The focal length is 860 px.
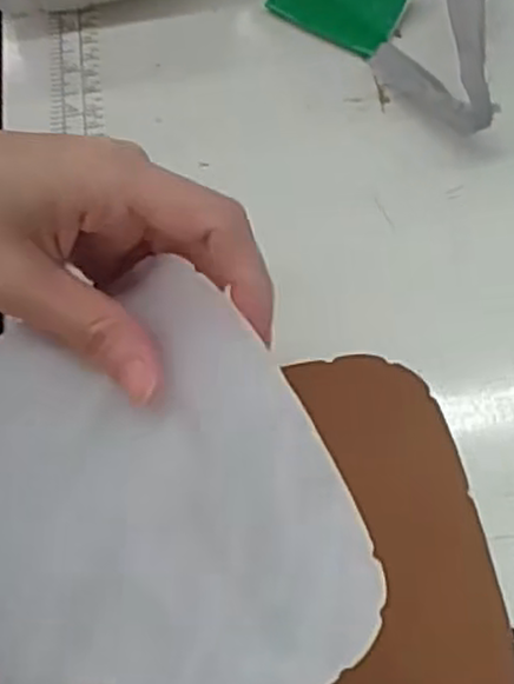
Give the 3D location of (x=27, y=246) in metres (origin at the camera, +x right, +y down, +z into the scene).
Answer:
(-0.065, -0.028, 0.253)

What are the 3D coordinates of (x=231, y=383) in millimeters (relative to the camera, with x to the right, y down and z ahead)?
(-7, 12, 255)

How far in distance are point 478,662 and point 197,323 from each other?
136 millimetres

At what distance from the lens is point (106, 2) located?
399 millimetres

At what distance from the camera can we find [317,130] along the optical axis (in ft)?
1.210

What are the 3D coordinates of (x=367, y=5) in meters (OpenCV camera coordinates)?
(0.050, -0.155, 0.380)

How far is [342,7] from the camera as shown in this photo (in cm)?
38.4

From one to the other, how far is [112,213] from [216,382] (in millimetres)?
58

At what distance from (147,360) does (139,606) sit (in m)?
0.067

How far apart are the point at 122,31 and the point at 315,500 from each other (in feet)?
0.871

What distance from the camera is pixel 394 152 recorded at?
0.359m

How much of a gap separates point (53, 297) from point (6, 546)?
73 mm

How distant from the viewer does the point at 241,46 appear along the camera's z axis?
0.389 metres

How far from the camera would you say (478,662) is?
0.274 metres

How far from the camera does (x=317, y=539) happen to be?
22.5 centimetres

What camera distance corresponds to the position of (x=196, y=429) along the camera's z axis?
0.257 metres

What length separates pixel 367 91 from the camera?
370 mm
